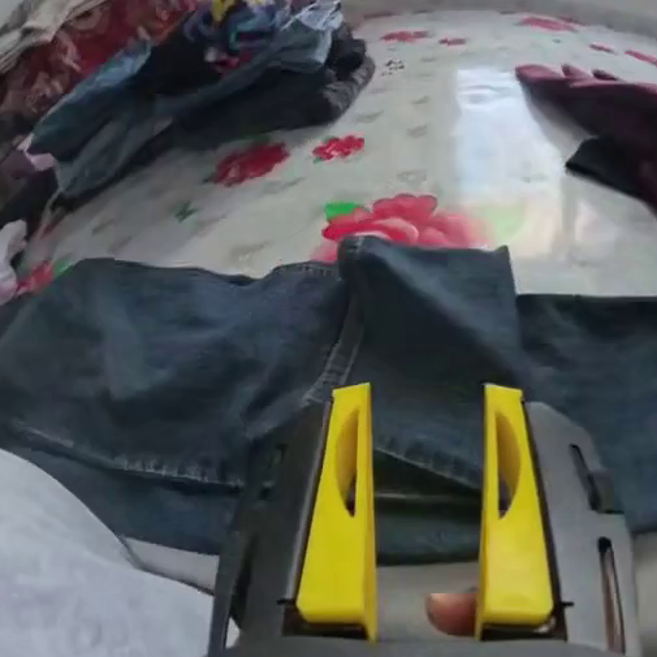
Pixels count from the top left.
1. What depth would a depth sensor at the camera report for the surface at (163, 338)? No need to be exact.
45 cm
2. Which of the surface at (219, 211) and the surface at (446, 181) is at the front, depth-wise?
The surface at (446, 181)
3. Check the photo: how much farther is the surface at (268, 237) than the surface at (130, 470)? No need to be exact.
19 cm
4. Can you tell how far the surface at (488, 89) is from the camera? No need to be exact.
70 cm
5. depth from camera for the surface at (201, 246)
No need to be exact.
59 cm
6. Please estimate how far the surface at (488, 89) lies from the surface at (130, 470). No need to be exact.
96 cm
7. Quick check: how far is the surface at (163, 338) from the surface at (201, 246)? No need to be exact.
20 cm
